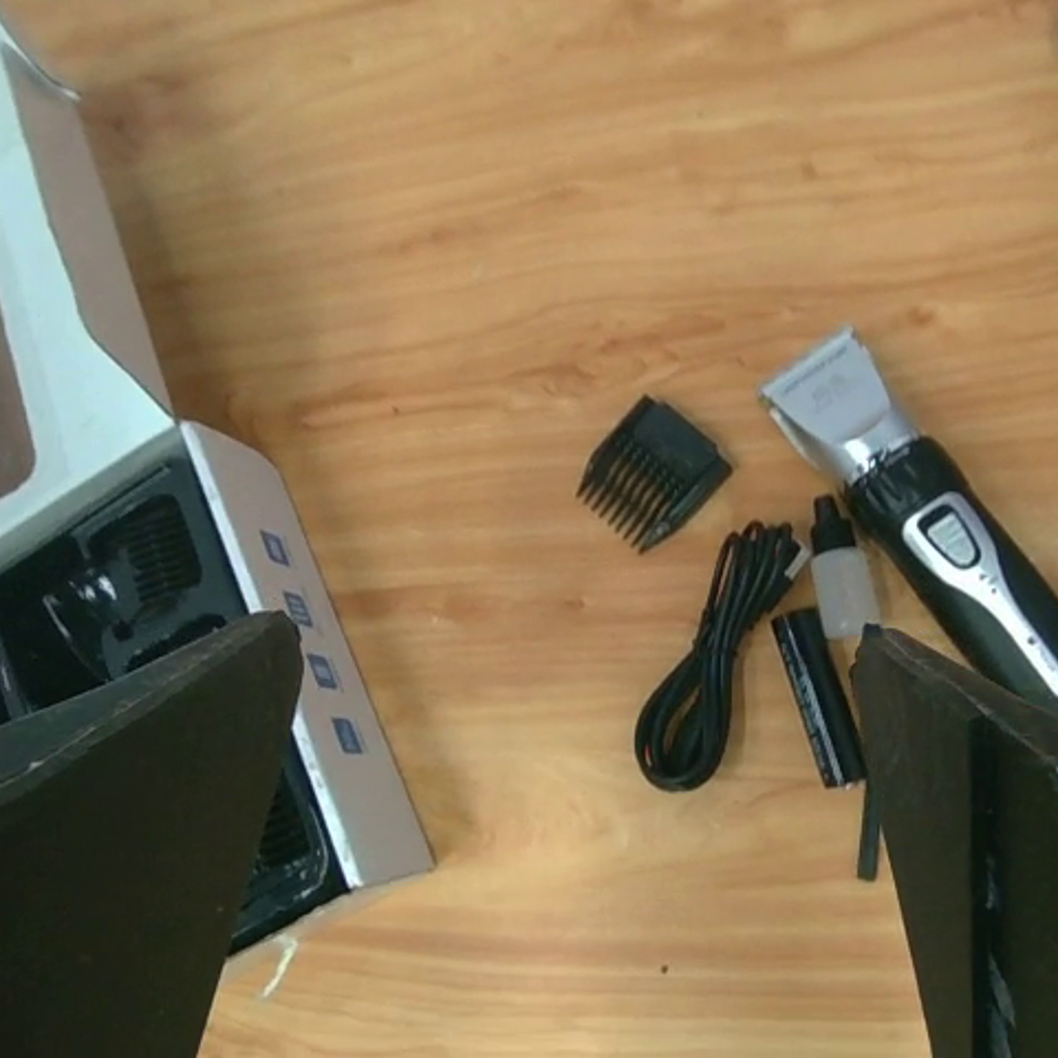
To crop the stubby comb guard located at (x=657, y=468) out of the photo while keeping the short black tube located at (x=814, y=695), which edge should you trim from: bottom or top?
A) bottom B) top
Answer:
B) top
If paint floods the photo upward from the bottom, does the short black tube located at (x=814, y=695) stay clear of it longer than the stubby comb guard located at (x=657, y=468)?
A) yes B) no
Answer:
B) no
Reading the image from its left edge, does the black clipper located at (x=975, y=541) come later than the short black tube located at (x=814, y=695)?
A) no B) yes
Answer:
B) yes
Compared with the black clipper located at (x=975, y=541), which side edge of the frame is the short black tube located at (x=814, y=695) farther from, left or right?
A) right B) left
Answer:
A) right
